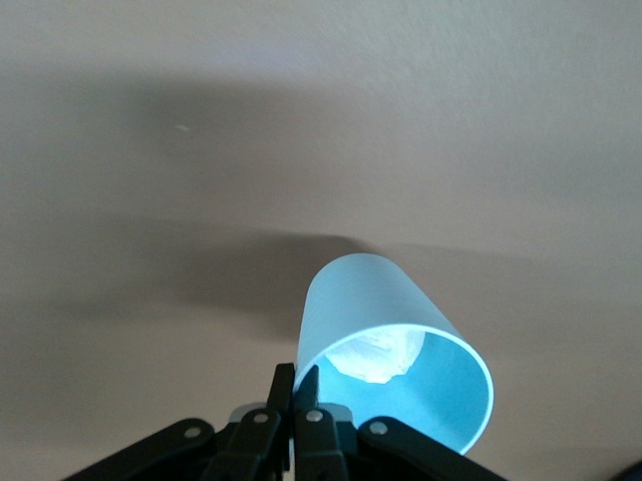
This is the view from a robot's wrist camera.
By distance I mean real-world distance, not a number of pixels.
[request] What distance is there between the point at x=318, y=181 and the point at x=150, y=29?
[reply] 10.7 cm.
[request] How far off is the point at x=232, y=314 from whoever took this picture?
[reply] 24.6 cm.
[request] How far is the point at x=130, y=411 to the point at x=130, y=226?
[reply] 14.7 cm.
